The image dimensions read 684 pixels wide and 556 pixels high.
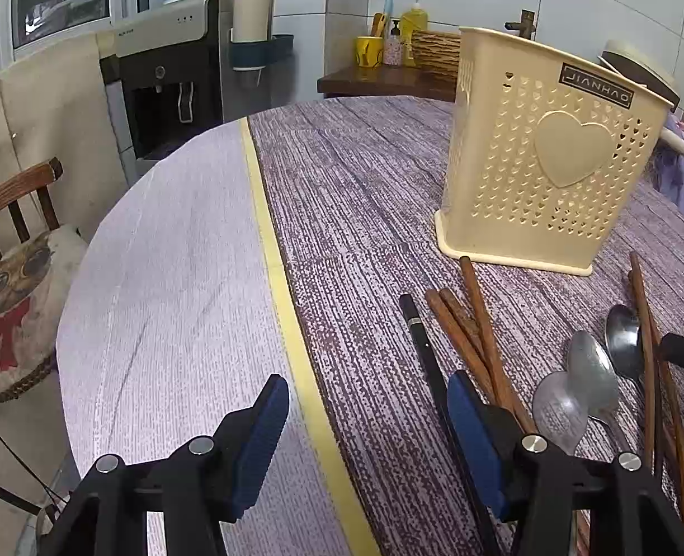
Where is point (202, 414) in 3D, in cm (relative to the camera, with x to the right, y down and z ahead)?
(-6.8, 6.4, 14.5)

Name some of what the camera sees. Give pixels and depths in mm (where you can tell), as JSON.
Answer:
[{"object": "black chopstick", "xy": [422, 339], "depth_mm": 178}, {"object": "chair", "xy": [8, 277]}, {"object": "cream perforated utensil holder", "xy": [545, 166], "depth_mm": 172}, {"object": "water dispenser", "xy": [170, 71]}, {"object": "round table", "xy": [366, 205], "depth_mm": 280}]

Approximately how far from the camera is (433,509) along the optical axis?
114mm

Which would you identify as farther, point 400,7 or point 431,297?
point 400,7

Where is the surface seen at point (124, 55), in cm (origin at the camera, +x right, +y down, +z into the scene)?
(-54.5, -54.8, 58.2)

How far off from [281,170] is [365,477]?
284 millimetres

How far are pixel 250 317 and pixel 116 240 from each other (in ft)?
0.533

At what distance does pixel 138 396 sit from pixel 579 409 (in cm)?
22.8

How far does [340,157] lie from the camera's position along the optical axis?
1.156 ft

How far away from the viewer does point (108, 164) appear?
2.395ft

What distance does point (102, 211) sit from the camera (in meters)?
0.750

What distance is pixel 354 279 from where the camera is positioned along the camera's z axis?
0.214 metres

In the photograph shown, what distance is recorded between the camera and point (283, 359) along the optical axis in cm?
17.0

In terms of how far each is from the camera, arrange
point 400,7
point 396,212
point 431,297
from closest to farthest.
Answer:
point 431,297 → point 396,212 → point 400,7

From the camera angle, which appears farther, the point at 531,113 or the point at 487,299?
the point at 487,299

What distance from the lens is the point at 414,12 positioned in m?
0.859

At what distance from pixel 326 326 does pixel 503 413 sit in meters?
0.117

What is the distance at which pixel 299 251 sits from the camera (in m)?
0.234
